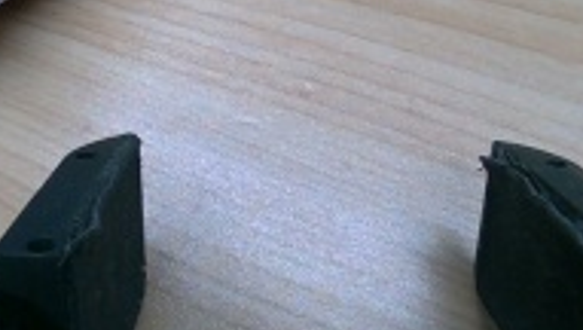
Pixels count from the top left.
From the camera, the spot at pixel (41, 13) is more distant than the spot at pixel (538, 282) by 5 cm.
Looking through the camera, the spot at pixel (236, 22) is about 13 cm away.
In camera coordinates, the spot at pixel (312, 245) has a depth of 11 cm.
